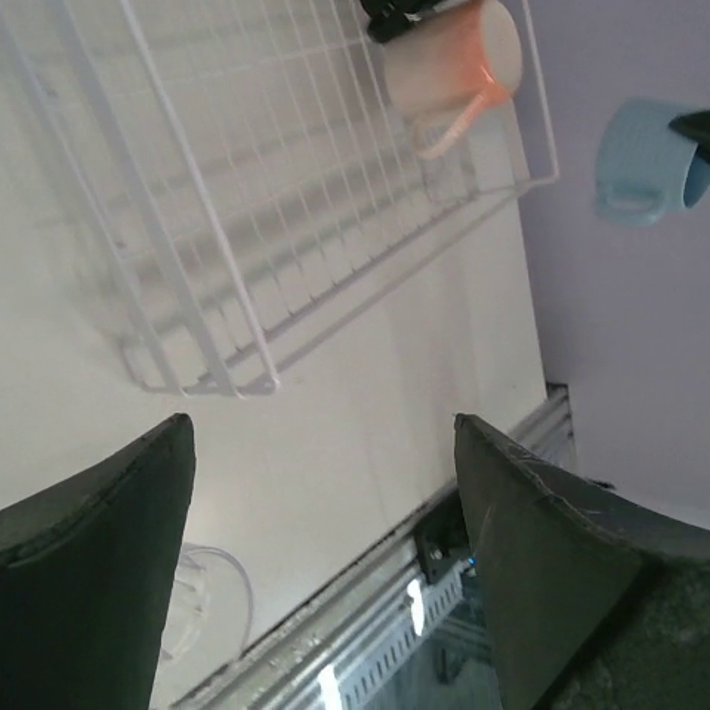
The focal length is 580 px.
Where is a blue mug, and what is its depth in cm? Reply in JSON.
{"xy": [650, 170], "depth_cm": 51.1}
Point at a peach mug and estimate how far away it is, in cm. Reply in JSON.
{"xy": [456, 65], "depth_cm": 45.2}
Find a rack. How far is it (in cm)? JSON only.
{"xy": [246, 173], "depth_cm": 43.8}
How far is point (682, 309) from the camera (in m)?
0.735
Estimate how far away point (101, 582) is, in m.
0.088
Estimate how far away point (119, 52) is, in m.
0.366
